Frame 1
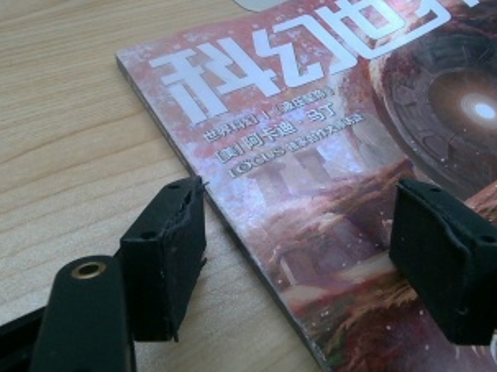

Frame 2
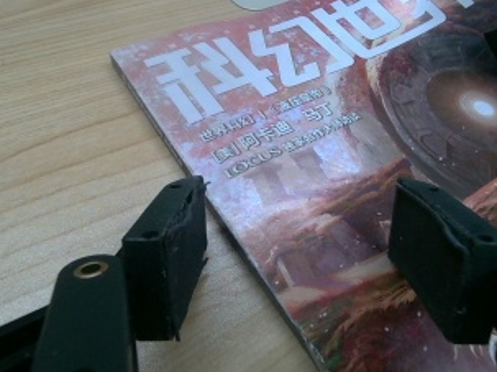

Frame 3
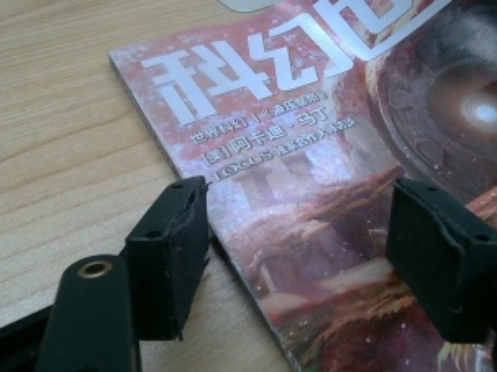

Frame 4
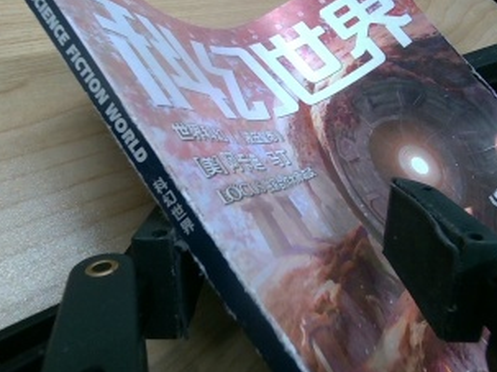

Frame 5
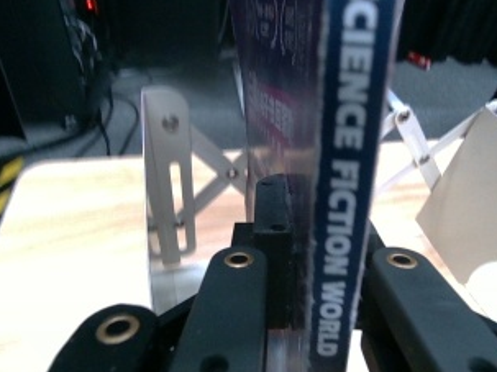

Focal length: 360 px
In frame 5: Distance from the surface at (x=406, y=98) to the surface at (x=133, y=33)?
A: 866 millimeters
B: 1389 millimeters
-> B
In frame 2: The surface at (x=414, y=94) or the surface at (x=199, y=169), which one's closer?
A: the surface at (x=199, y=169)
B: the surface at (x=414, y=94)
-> A
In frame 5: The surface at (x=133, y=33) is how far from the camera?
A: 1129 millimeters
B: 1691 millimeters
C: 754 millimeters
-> B
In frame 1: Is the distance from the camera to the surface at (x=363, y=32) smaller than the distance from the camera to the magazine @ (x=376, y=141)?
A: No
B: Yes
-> A
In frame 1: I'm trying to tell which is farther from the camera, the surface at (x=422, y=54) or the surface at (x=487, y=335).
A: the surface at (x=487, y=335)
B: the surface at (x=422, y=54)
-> B
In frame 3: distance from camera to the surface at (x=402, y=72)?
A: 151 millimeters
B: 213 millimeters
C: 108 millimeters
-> A
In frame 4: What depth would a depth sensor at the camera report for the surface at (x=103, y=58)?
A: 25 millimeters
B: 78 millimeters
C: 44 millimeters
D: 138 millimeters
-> B
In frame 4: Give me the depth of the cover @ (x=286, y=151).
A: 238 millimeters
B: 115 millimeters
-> B
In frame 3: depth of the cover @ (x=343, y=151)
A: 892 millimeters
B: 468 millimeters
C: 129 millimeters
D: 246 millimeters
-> C
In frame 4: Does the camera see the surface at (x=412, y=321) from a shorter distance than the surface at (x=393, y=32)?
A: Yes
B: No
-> A
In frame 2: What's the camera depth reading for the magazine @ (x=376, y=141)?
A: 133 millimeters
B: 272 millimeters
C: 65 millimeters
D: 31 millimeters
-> A
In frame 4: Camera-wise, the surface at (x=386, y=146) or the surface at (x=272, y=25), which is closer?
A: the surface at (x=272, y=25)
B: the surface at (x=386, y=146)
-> B
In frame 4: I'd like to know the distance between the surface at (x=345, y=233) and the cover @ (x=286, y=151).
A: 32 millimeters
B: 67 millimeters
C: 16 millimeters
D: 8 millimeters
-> A
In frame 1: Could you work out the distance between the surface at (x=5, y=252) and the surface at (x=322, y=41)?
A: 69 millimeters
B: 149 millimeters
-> B
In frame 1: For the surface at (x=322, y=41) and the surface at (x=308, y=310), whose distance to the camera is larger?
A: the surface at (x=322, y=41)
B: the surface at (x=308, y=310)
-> A
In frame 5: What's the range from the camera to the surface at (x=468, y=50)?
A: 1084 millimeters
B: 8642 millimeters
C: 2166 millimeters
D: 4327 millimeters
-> C
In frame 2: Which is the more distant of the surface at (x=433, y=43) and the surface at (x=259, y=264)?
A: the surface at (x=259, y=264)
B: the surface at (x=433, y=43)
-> B
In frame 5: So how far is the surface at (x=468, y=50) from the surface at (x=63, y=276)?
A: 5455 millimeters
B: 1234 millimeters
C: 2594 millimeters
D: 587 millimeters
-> C
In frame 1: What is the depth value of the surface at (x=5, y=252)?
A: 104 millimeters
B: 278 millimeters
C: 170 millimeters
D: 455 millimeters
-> A
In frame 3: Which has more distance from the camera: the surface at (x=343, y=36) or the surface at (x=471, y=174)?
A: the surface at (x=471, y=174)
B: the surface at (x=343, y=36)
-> B
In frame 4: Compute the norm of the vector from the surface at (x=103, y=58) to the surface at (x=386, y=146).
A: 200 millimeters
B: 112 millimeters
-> B
